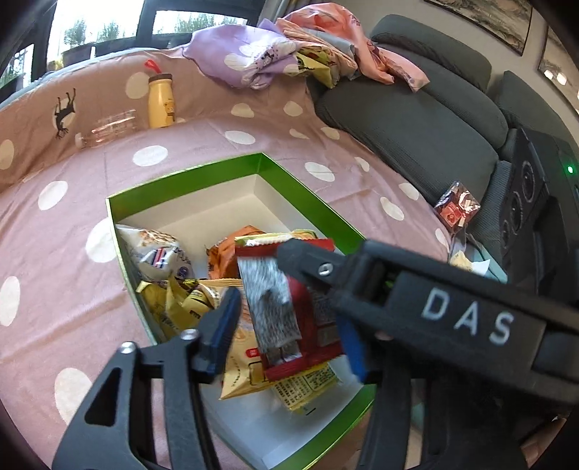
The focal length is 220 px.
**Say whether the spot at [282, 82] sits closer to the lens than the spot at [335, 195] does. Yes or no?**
No

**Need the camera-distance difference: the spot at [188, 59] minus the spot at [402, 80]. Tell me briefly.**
Approximately -183 millimeters.

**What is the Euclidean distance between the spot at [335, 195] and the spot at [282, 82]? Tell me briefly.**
Roughly 466 millimeters in a straight line.

